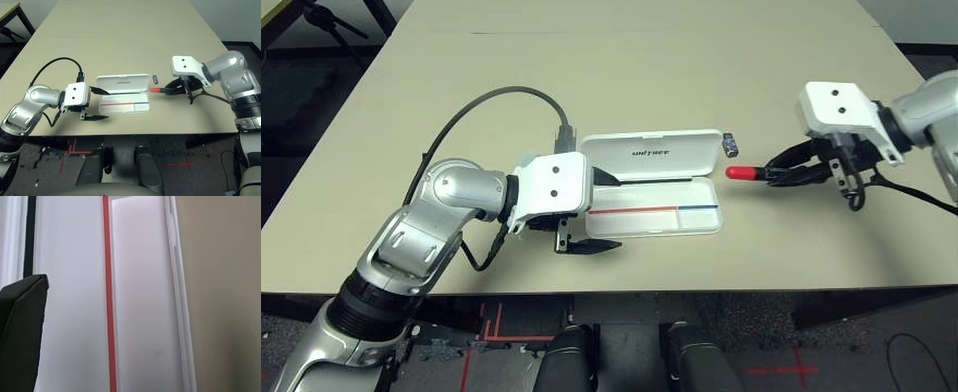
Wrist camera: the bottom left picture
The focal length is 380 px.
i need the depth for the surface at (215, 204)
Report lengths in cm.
Approximately 21.0 centimetres
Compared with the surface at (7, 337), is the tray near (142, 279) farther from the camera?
Yes
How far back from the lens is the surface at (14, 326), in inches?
Approximately 3.8 inches
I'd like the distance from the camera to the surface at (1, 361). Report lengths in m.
Approximately 0.087 metres
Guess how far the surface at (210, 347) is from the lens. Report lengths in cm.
Approximately 18.6 centimetres
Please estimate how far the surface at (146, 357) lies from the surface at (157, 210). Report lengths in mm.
Approximately 82 millimetres
